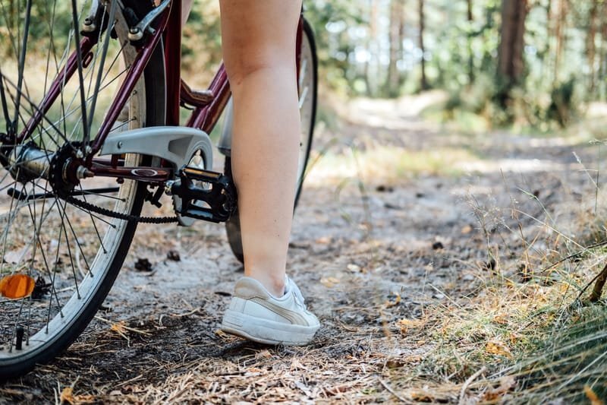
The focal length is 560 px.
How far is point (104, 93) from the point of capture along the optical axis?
2.14 meters

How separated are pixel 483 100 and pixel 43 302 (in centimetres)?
1035

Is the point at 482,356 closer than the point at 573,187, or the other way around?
the point at 482,356

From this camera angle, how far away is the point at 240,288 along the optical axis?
1.29 meters

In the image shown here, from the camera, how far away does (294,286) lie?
139 cm

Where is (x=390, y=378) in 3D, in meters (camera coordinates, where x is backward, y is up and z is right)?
(-1.08, -0.34, 0.17)

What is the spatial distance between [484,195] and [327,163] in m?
1.94

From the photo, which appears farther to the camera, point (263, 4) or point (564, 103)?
point (564, 103)

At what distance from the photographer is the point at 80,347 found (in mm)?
1317

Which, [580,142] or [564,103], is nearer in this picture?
[580,142]

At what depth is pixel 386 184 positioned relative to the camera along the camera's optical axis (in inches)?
174

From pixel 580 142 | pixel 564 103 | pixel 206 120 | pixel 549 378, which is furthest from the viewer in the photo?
pixel 564 103

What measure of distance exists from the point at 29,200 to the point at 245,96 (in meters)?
0.52

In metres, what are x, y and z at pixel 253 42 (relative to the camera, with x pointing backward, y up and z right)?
(-1.24, 0.35, -0.11)

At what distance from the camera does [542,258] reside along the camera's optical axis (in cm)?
146

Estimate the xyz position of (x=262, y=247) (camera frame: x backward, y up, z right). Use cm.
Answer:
(-128, -10, -9)

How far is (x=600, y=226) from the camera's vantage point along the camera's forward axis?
5.85ft

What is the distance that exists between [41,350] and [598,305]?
1122mm

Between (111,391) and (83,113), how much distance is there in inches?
21.3

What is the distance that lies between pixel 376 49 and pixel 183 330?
120ft

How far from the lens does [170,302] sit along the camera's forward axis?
5.72ft

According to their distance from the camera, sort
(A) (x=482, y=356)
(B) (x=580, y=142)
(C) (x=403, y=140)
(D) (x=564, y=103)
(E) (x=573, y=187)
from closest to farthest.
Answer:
(A) (x=482, y=356)
(E) (x=573, y=187)
(B) (x=580, y=142)
(C) (x=403, y=140)
(D) (x=564, y=103)

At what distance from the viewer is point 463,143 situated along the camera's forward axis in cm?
735
